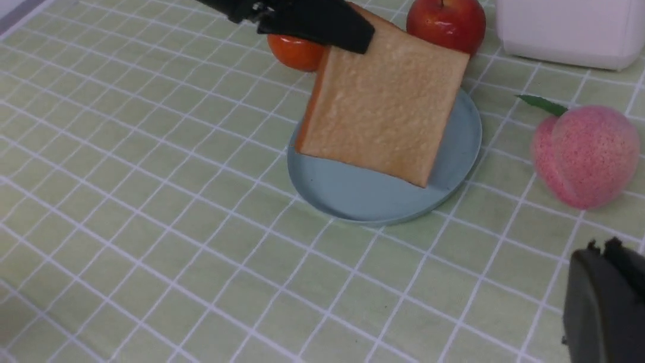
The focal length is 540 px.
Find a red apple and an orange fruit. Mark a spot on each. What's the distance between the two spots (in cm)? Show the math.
Red apple: at (447, 14), depth ≈ 52.1 cm
Orange fruit: at (297, 51), depth ≈ 58.0 cm
Difference in the image plane ≈ 15.7 cm
Depth difference = 58.0 − 52.1 = 5.9 cm
Total distance = √(difference in the image plane² + depth difference²) = √(15.7² + 5.9²) = 16.8 cm
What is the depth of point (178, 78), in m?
0.674
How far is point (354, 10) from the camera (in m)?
0.383
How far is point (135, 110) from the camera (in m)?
0.654
